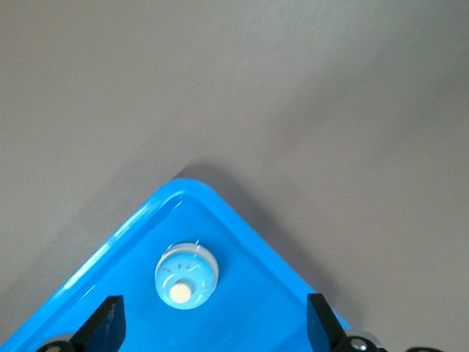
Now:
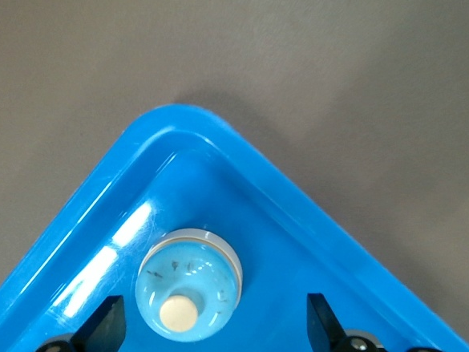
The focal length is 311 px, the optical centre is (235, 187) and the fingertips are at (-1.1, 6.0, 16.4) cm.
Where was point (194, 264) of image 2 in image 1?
[190, 266]
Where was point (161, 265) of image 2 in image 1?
[172, 265]
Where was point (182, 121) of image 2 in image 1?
[187, 188]
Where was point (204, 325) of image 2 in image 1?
[194, 300]
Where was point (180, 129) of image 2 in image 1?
[186, 193]
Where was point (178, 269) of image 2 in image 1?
[181, 268]
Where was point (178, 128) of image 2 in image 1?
[185, 192]
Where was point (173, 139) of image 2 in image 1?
[181, 195]
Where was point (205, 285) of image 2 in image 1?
[196, 278]
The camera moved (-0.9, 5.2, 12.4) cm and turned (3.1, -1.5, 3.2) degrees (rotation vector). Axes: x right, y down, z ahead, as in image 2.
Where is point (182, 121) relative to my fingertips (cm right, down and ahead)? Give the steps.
In image 1: (187, 188)
Lens distortion: small
Corrected for the turn = (187, 188) rotated by (-3.1, 1.5, -3.2) degrees = (196, 207)
Parallax in y = 207 - 121 = 86 px
Pixels from centre = 207 - 187 = 20 px
Depth = (focal length * move down - pixels from centre * move ahead) / parallax = (311 * 5.2 - 20 * 12.4) / 86 = (1617.2 - 248) / 86 = 1369.2 / 86 = 15.9 cm
Right of the camera = (x - centre x) * depth / focal length = (182 - 235) * 15.9 / 311 = -2.7 cm
Down from the camera = (y - centre y) * depth / focal length = (121 - 187) * 15.9 / 311 = -3.4 cm
From the fingertips = (right, down, depth) - fingertips = (-2.7, -3.4, 15.9) - (-1.1, 6.0, 16.4) = (-1.6, -9.4, -0.5) cm
Between the fingers? no
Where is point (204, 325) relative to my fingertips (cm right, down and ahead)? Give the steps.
In image 1: (194, 300)
Lens distortion: small
Corrected for the turn = (194, 300) rotated by (-3.1, 1.5, -3.2) degrees = (208, 321)
Parallax in x = 208 - 204 = 4 px, too small to triangulate
Depth ~ 16.7 cm
Right of the camera = (x - centre x) * depth / focal length = (204 - 235) * 16.7 / 311 = -1.7 cm
Down from the camera = (y - centre y) * depth / focal length = (325 - 187) * 16.7 / 311 = 7.4 cm
From the fingertips = (right, down, depth) - fingertips = (-1.7, 7.4, 16.7) - (-1.1, 6.0, 16.4) = (-0.6, 1.4, 0.3) cm
Between the fingers? maybe
